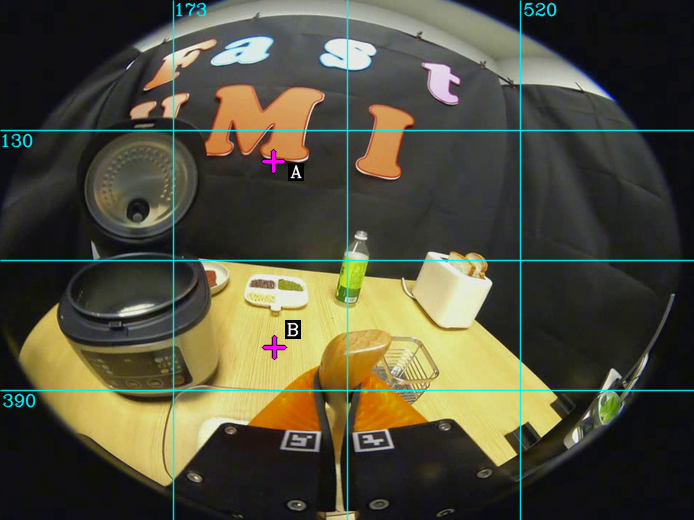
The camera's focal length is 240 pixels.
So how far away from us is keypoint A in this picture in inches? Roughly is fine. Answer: 25in
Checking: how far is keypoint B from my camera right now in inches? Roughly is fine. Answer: 15in
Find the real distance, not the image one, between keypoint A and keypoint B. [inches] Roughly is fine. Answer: 23in
